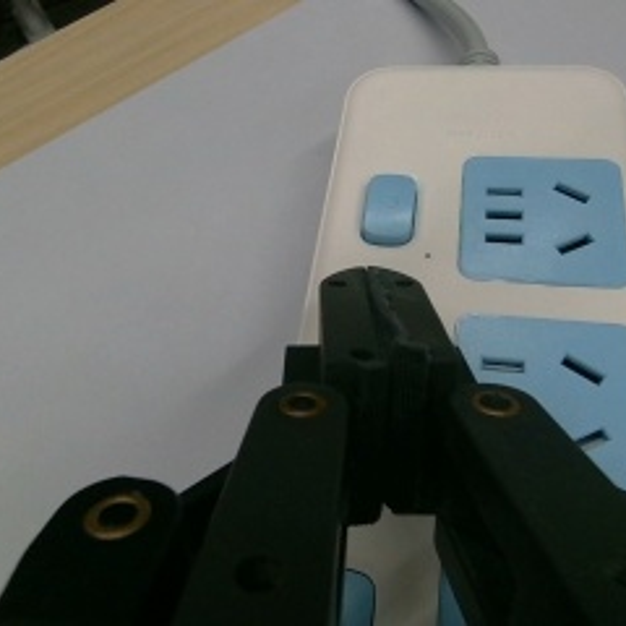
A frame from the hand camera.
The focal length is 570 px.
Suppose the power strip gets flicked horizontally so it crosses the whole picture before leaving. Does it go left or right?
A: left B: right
A

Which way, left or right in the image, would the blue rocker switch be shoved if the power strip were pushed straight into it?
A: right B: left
B

